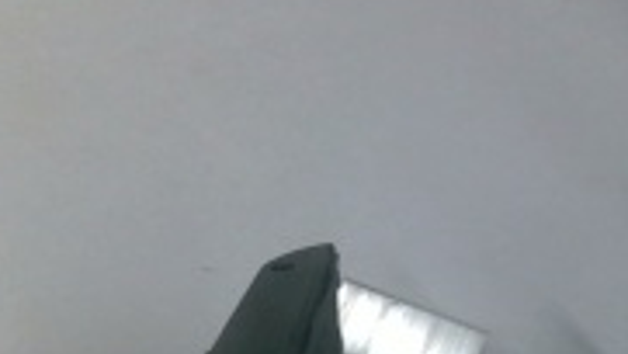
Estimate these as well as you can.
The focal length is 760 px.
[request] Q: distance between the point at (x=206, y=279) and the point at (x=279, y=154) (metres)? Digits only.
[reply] 0.028
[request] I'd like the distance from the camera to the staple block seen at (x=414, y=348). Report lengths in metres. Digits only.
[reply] 0.111
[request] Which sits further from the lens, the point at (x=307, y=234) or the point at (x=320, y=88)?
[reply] point at (x=320, y=88)
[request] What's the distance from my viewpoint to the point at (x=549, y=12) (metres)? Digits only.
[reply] 0.160
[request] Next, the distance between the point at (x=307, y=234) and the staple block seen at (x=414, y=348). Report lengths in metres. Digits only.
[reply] 0.030
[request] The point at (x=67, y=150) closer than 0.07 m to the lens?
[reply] no
